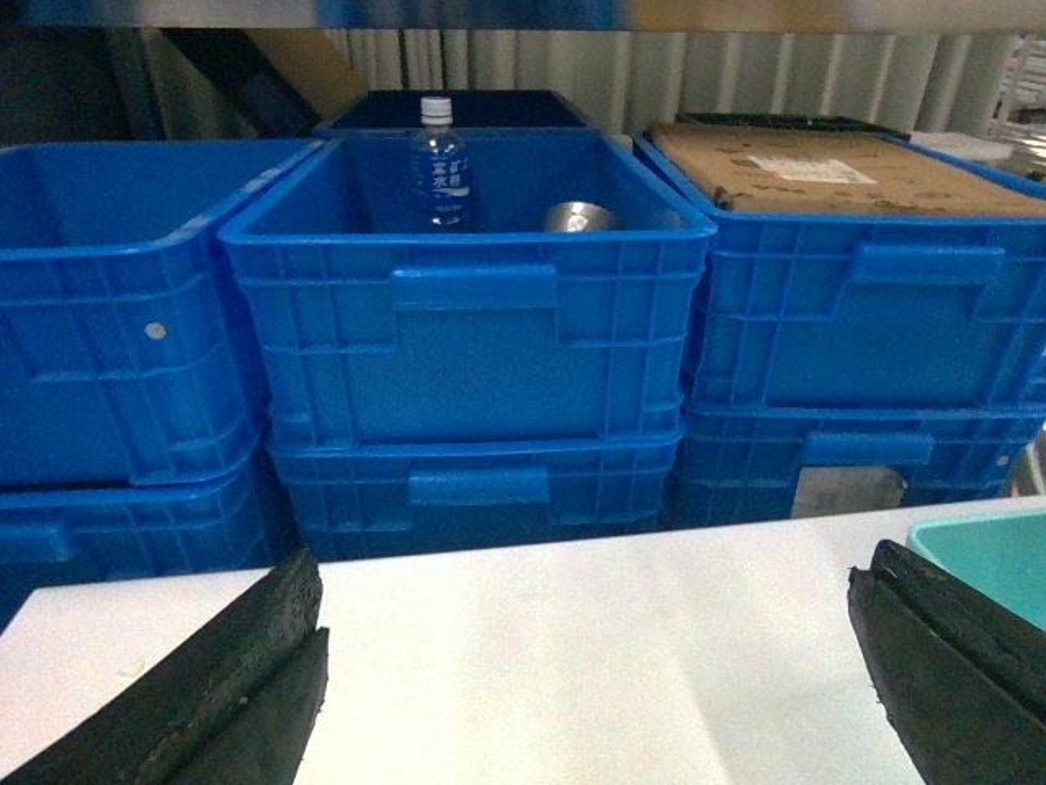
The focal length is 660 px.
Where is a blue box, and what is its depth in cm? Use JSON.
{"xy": [514, 331], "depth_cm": 44.0}
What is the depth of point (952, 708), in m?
0.083
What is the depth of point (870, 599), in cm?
10.0
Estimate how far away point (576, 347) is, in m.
0.448
